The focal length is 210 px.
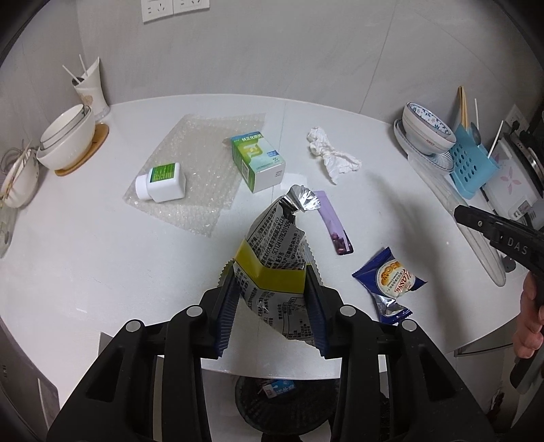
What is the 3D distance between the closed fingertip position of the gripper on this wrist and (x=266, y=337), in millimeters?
117

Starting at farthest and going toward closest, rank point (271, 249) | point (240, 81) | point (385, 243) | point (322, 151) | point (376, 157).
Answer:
1. point (240, 81)
2. point (376, 157)
3. point (322, 151)
4. point (385, 243)
5. point (271, 249)

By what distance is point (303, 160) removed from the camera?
34.3 centimetres

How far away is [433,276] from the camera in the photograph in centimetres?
25.2

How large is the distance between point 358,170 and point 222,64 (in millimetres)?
387

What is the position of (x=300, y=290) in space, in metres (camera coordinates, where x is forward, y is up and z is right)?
(0.096, -0.032, 0.015)

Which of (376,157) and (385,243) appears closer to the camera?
(385,243)

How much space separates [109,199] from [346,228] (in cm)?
38.2

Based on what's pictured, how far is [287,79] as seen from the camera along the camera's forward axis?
0.40 metres

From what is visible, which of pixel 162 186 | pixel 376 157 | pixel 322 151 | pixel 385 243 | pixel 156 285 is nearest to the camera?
pixel 156 285

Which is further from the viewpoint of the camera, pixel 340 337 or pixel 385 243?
pixel 385 243

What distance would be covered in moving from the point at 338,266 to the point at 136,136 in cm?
46.1

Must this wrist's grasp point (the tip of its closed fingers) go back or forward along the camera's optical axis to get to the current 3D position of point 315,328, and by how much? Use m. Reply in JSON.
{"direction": "back", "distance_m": 0.051}

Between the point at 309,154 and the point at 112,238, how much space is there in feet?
1.15

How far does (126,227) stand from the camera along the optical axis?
0.26 m

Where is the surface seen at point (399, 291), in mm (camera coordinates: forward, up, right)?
(203, -80, 152)

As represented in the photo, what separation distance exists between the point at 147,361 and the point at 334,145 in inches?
16.32

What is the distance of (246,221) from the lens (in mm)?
276

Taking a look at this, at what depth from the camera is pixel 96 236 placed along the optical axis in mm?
242

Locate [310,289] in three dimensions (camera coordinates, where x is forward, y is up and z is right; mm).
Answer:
(94, -31, 19)

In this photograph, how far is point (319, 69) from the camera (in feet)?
1.22

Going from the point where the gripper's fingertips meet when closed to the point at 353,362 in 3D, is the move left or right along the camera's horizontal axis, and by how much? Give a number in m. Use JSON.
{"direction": "right", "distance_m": 0.026}

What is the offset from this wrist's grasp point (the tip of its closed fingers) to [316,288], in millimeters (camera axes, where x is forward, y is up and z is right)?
(-38, 5, 22)

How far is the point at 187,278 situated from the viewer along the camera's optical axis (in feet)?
0.76

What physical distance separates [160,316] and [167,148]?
11.42 inches

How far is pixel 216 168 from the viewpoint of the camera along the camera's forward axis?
317 millimetres

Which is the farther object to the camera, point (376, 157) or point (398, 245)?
point (376, 157)
